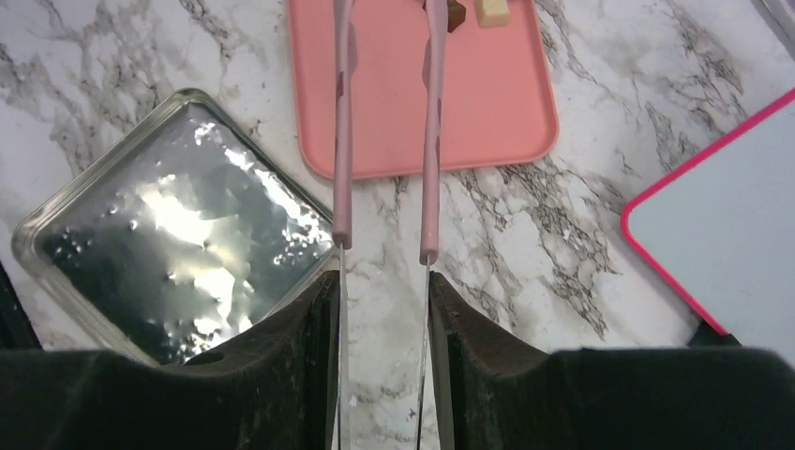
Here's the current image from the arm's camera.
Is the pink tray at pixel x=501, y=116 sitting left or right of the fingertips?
Going by the photo, right.
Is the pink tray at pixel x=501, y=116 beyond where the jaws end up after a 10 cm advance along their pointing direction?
Yep.
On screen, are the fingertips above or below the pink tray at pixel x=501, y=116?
In the frame, the fingertips are below the pink tray at pixel x=501, y=116.
